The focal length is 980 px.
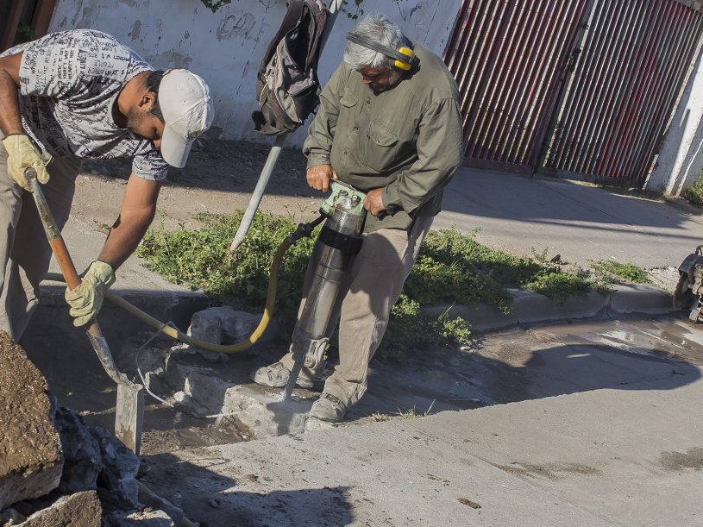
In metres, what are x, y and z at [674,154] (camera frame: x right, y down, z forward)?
(4.97, -1.67, 15.11)

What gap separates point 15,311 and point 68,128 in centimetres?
91

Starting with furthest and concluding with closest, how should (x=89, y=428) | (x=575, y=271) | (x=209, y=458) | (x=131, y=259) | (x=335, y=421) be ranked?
(x=575, y=271) → (x=131, y=259) → (x=335, y=421) → (x=209, y=458) → (x=89, y=428)

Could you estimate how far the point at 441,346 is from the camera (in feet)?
21.3

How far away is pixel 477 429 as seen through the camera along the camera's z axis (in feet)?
15.5

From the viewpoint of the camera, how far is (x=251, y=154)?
29.1 ft

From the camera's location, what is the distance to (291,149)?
974 cm

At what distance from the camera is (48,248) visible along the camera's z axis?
4.21 m

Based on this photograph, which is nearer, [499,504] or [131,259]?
[499,504]

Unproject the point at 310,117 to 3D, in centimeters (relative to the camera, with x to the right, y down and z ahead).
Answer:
(-41, -146, 986)

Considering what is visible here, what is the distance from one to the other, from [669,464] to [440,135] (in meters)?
2.03

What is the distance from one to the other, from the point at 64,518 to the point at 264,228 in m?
3.94

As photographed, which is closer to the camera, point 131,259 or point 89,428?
point 89,428

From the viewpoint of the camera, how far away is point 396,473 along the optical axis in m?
4.00

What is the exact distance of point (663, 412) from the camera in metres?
5.79

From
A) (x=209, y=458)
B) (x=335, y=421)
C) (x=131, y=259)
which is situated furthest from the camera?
(x=131, y=259)

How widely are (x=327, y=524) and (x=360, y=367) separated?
1.41 metres

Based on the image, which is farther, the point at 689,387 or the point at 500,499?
the point at 689,387

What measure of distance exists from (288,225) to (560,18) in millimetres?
6923

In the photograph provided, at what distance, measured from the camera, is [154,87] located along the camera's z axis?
356 cm

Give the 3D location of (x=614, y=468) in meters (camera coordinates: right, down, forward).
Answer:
(1.25, 0.98, 4.70)

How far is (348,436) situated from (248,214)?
2148 mm

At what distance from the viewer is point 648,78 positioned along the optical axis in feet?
45.9
